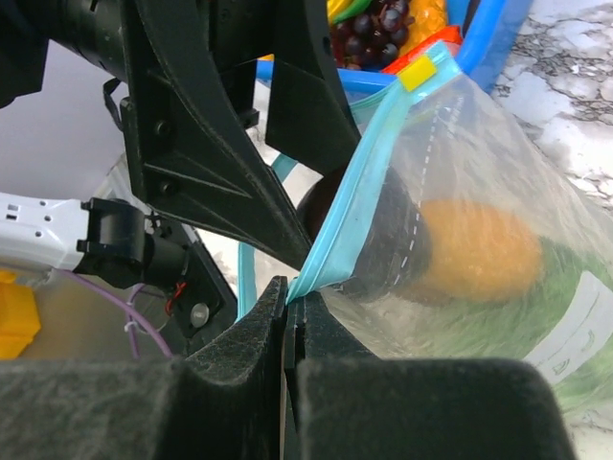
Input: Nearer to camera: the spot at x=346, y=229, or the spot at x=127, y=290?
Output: spot at x=346, y=229
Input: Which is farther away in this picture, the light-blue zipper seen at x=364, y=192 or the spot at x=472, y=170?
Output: spot at x=472, y=170
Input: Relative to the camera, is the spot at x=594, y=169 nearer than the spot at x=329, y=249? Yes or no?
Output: no
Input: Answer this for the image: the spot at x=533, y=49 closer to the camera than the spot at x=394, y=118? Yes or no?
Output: no
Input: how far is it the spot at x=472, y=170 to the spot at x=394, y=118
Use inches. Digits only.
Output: 1.6
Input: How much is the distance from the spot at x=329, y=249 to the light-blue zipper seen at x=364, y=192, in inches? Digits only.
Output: 0.9
